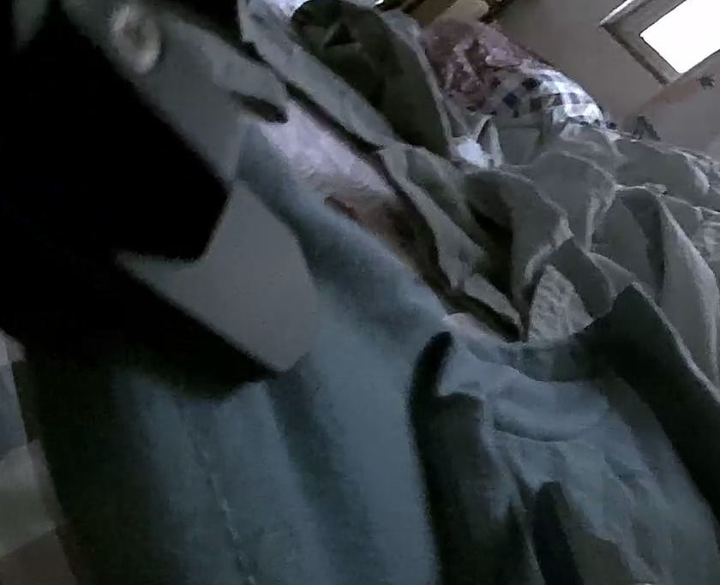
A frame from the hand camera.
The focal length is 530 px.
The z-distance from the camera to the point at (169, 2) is 236 millimetres.
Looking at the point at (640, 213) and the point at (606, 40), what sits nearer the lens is the point at (640, 213).
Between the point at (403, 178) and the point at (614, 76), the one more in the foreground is the point at (403, 178).
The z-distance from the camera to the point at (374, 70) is 375 millimetres.
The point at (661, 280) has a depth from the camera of 447 millimetres.
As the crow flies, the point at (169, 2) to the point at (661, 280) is 465 millimetres.
